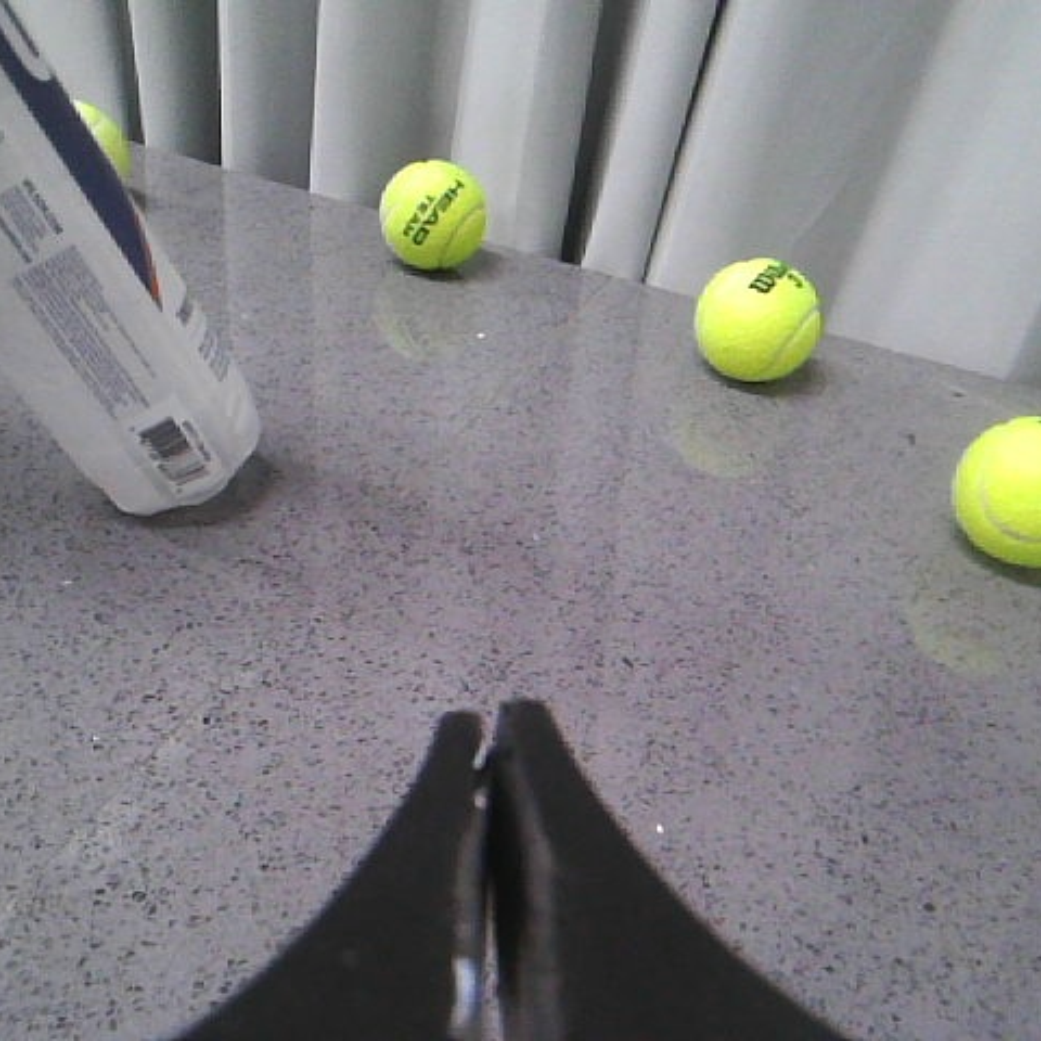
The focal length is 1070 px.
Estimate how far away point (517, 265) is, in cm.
69.8
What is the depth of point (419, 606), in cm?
41.0
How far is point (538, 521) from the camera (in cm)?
46.6
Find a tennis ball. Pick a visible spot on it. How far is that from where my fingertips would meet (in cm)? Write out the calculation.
Where the fingertips would meet: at (519, 788), depth ≈ 11.7 cm
Tennis ball: at (1035, 486), depth ≈ 44.5 cm
Ahead = object depth - fingertip depth = 44.5 - 11.7 = 32.8 cm
Right of the fingertips ≈ 22.2 cm
Down from the fingertips ≈ -3.6 cm
Straight-line distance = sqrt(ahead^2 + right^2 + down^2) = sqrt(32.8^2 + 22.2^2 + (-3.6)^2) = 39.8 cm
